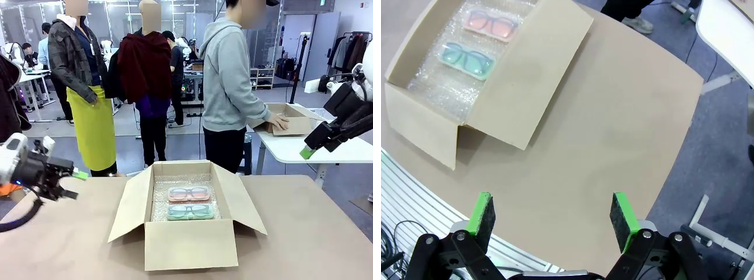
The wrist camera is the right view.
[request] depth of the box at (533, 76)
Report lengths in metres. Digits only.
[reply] 0.392
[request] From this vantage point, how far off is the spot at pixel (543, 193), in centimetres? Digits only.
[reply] 44.7
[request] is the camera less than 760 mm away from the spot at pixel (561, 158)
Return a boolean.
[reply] True
